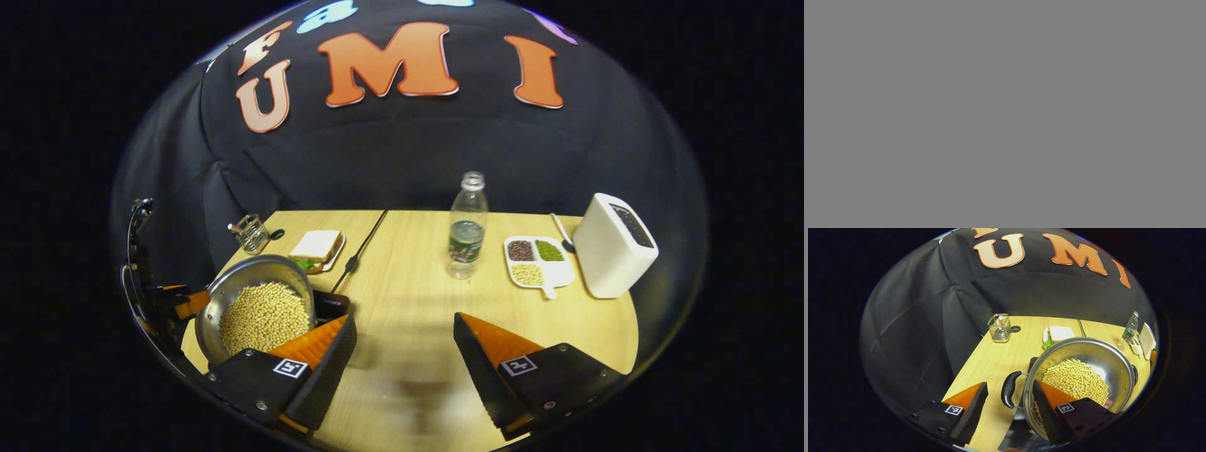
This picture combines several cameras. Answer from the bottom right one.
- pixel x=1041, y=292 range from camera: 50.4 centimetres.
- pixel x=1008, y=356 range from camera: 41.5 centimetres.
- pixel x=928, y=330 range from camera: 57.4 centimetres.
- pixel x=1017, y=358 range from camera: 39.7 centimetres.
